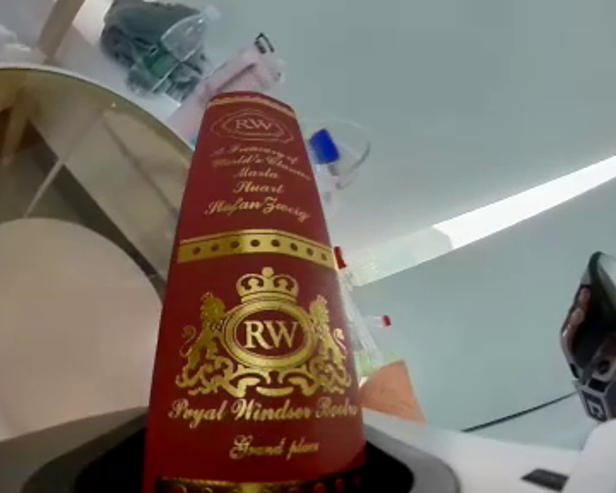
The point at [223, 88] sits 0.428m from the camera.
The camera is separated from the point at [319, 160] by 0.300m.
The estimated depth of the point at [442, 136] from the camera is 0.697m.
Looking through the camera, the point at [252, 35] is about 0.552m away.
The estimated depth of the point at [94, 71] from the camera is 0.353m.
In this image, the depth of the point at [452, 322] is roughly 1.025m.
